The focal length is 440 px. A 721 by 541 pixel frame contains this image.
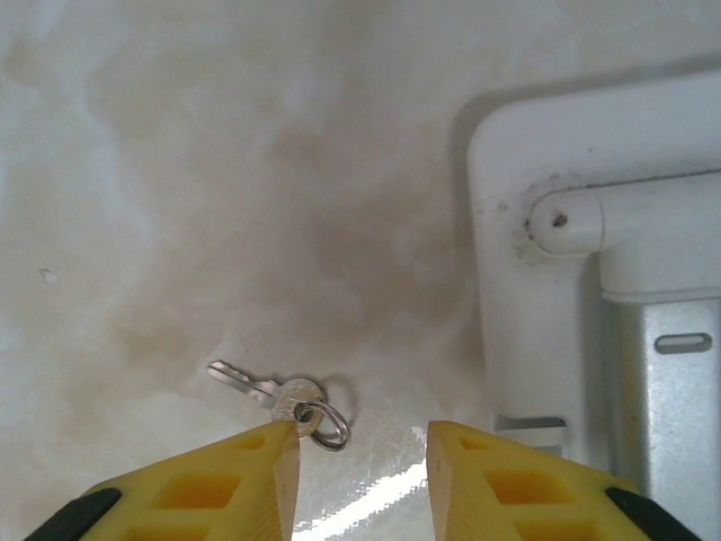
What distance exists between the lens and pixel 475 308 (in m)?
0.107

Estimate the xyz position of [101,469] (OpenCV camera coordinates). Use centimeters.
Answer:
(-7.8, 5.8, 13.2)

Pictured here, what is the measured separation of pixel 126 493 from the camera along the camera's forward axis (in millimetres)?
63

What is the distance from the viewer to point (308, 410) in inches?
4.63

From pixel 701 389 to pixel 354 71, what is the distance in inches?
3.82

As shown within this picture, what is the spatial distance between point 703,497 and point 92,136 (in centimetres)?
16.2

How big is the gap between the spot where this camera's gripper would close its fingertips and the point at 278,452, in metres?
0.024

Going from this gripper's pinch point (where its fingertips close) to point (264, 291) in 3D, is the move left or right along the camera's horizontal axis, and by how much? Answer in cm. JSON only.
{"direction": "left", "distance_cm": 2.6}

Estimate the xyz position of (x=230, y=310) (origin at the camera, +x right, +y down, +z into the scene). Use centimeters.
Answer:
(-3.5, 0.9, 11.7)

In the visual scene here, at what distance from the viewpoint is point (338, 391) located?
0.116m

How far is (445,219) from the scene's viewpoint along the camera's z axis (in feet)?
0.343

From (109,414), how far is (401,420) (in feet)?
0.280

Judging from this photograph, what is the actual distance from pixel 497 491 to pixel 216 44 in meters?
0.114

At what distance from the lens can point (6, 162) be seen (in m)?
0.122

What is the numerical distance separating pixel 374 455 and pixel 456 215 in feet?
0.216

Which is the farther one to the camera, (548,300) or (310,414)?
(310,414)

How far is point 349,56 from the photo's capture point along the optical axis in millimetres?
103

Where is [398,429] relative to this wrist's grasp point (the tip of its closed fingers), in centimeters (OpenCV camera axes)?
(0.9, 0.5, 2.1)

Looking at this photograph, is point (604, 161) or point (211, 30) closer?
point (604, 161)

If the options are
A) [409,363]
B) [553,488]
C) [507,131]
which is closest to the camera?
[553,488]

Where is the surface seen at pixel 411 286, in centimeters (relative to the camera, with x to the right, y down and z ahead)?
(1.2, 0.3, 10.8)

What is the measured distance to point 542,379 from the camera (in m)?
0.097

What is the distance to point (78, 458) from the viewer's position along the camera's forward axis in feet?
0.436

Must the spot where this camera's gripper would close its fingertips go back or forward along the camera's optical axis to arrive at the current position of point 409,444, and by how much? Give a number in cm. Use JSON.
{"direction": "forward", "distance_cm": 2.1}

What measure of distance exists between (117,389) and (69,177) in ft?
0.199

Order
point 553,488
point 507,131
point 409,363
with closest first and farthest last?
point 553,488
point 507,131
point 409,363
